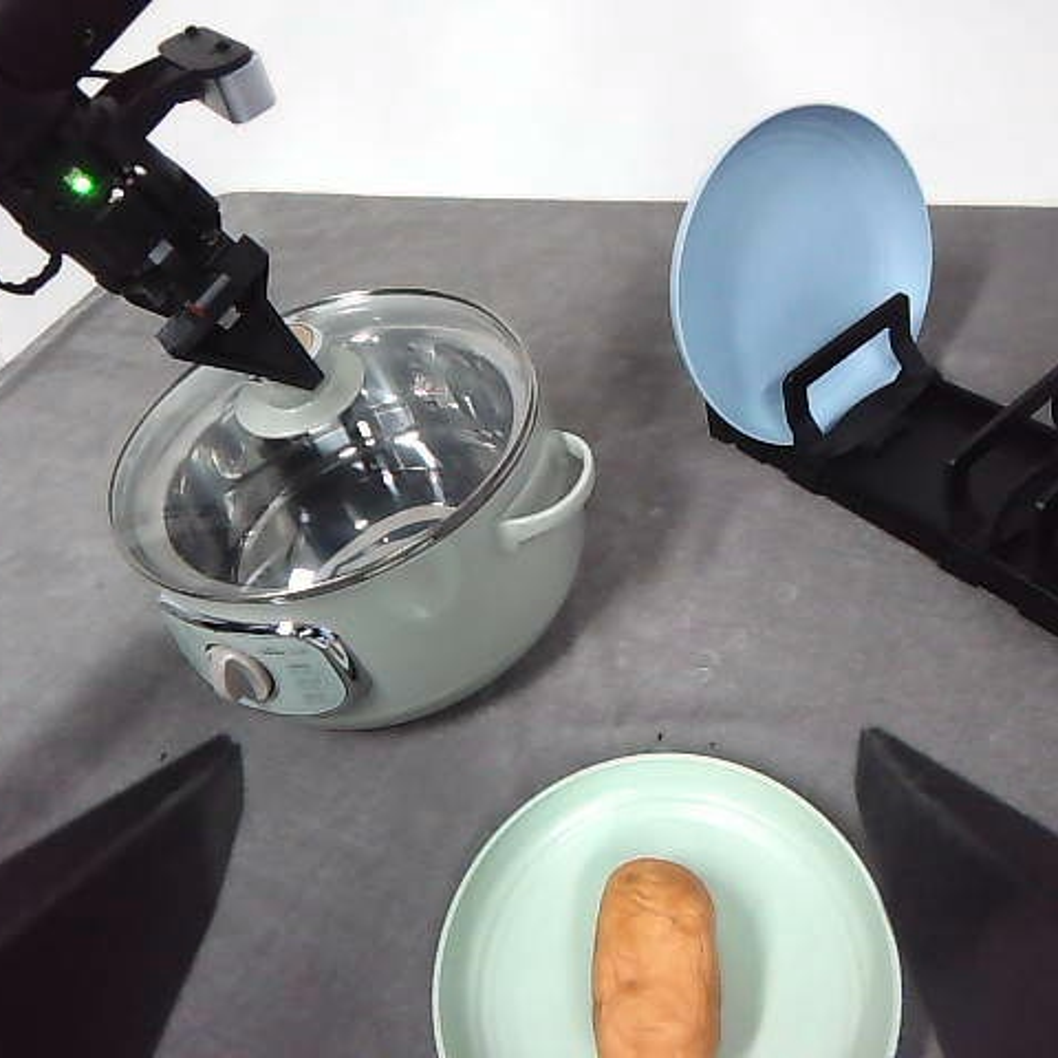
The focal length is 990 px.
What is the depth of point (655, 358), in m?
0.762
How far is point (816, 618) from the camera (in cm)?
56.5
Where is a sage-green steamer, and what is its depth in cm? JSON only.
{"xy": [353, 516], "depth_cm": 64.8}
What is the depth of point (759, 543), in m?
0.612
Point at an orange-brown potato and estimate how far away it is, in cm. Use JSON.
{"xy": [657, 959], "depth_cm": 40.4}
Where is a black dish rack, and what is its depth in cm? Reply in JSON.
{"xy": [997, 499], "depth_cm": 56.9}
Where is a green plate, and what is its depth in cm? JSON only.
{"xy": [501, 948], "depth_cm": 46.5}
